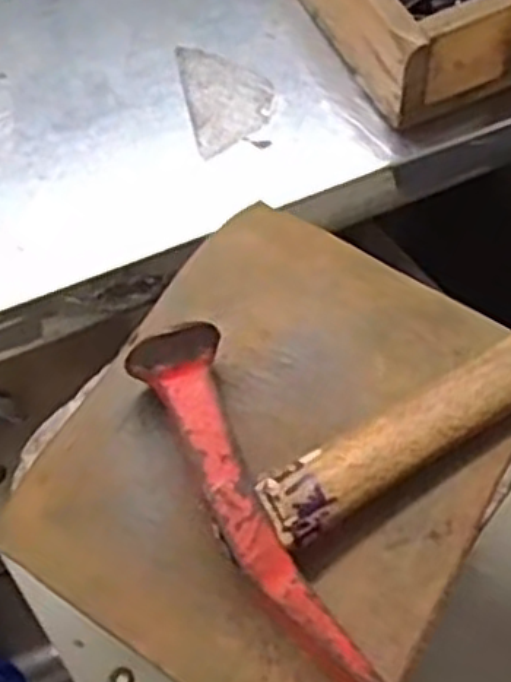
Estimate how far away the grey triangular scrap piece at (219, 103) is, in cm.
47.6
